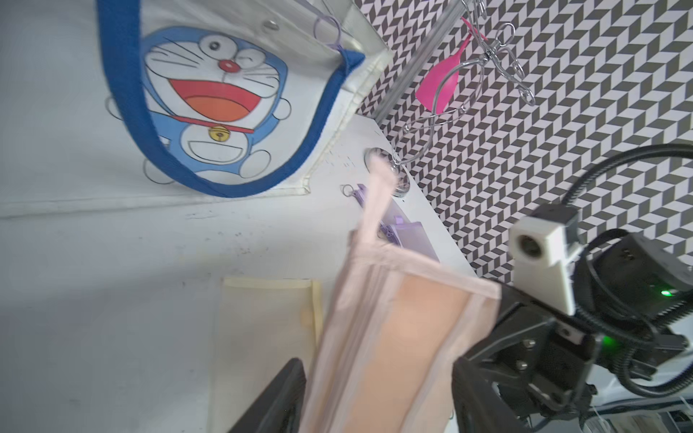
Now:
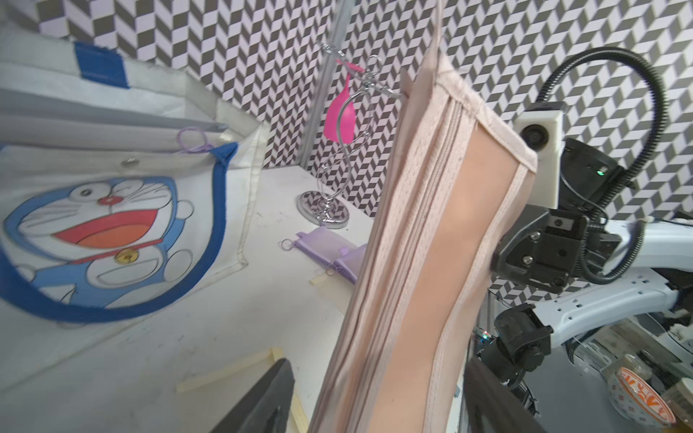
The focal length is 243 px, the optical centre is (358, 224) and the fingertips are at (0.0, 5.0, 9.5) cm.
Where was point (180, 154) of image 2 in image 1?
[316, 40]
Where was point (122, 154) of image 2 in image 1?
[269, 11]
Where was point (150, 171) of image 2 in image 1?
[280, 47]
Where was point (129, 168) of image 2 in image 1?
[265, 33]
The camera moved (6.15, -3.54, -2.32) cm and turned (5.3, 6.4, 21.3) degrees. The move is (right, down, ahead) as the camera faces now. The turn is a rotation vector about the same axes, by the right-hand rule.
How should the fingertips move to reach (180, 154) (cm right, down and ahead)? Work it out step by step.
Same point in image 1: (316, 40)
Lens distortion: small, but non-square pixels can throw off triangulation
Depth by eye ≈ 24.1 cm
Right of the camera ≈ -17.8 cm
Down from the camera ≈ -6.6 cm
From the fingertips = (right, down, depth) − fingertips = (-17.8, -6.6, 24.1) − (0.0, 5.0, 9.5) = (-17.8, -11.6, 14.6) cm
Would closing now pinch that exact spot? no
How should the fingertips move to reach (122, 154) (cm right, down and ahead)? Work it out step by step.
Same point in image 1: (269, 11)
Lens distortion: small, but non-square pixels can throw off triangulation
Depth by eye ≈ 20.1 cm
Right of the camera ≈ -19.7 cm
Down from the camera ≈ -5.4 cm
From the fingertips = (right, down, depth) − fingertips = (-19.7, -5.4, 20.1) − (0.0, 5.0, 9.5) = (-19.7, -10.4, 10.6) cm
Would closing now pinch that exact spot? no
